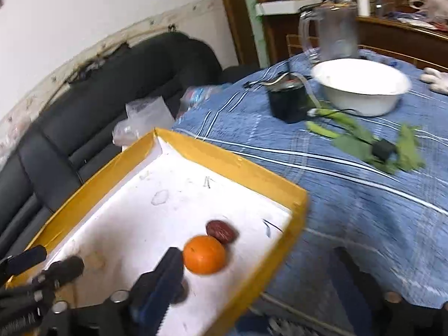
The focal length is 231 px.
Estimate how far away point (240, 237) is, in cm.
20.3
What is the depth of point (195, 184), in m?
0.256
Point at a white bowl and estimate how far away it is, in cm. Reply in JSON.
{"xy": [361, 84], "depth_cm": 32.0}
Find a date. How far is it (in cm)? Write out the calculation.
Location: (222, 231)
Edges: (208, 222), (235, 240)
Apparent span = √((235 - 208)² + (240 - 222)²) = 32 px
Real span ≈ 2.9 cm
Depth = focal length × real span / apparent span = 231 × 2.9 / 32 = 20.9 cm
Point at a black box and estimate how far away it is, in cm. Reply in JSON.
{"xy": [288, 101], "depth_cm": 28.6}
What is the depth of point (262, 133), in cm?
29.0
